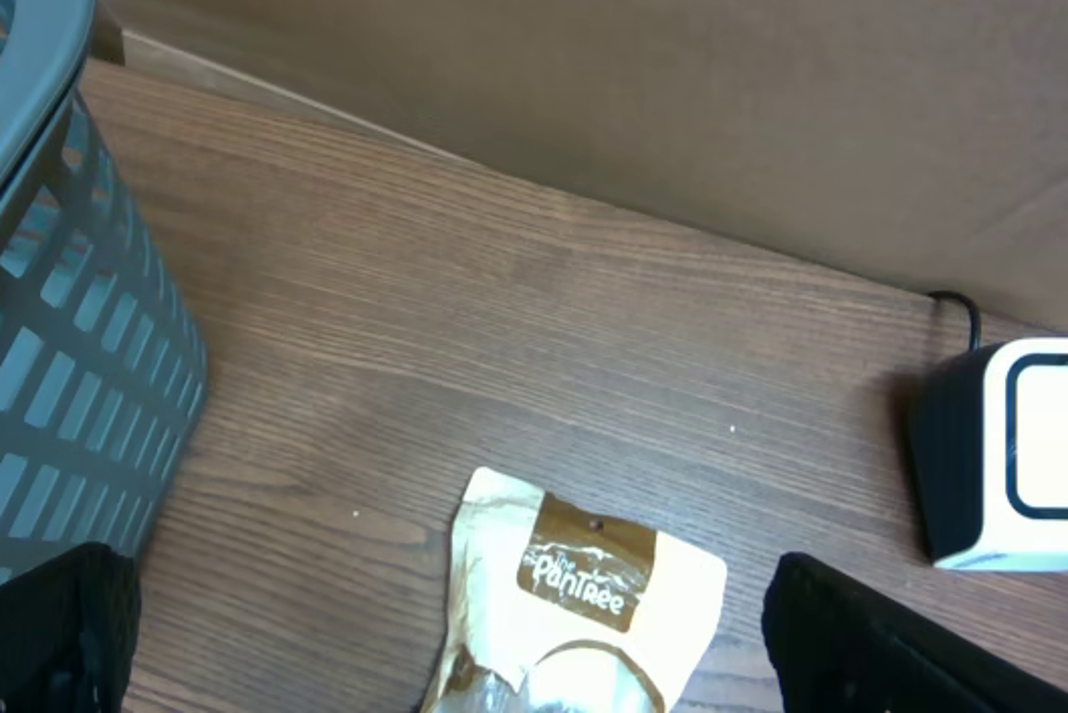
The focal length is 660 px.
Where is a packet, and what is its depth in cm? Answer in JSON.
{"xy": [584, 598], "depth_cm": 36.0}
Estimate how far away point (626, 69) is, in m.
0.376
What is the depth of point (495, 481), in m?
0.399
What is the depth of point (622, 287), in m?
0.449
